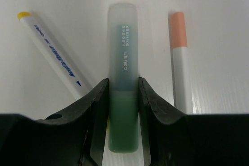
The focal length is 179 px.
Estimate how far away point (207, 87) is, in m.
0.149
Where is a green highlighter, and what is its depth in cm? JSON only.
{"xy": [122, 49], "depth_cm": 13.8}
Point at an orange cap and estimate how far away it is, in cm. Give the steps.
Location: (179, 30)
Edges: (175, 12), (179, 46)
Span in pixels = √((179 − 175)² + (46 − 12)²) = 34 px
Physical span ≈ 2.9 cm
Depth = focal length × physical span ÷ span in pixels = 179 × 2.9 ÷ 34 = 15.3 cm
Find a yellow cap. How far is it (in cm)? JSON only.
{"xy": [24, 15], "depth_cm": 15.0}
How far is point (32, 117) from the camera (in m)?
0.147
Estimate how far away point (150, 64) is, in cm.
15.1
